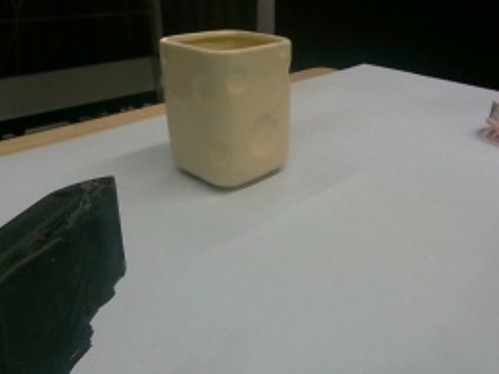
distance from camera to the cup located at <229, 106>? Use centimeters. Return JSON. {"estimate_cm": 30.1}
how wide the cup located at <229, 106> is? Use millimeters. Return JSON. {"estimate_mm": 97}
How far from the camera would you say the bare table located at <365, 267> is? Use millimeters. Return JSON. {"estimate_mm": 259}
